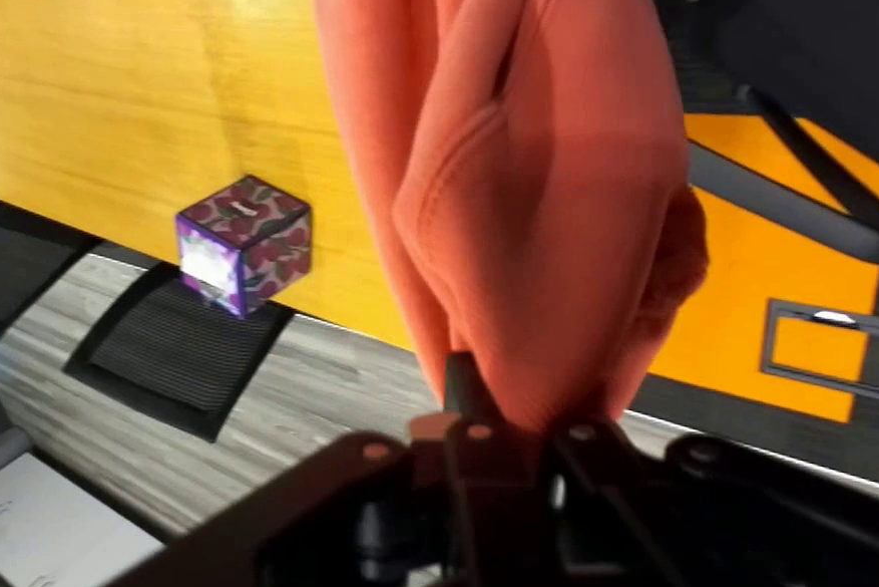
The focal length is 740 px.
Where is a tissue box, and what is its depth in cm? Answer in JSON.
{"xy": [247, 227], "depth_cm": 89.6}
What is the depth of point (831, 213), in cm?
71.6
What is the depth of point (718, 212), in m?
1.426
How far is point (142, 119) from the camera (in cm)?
108.0
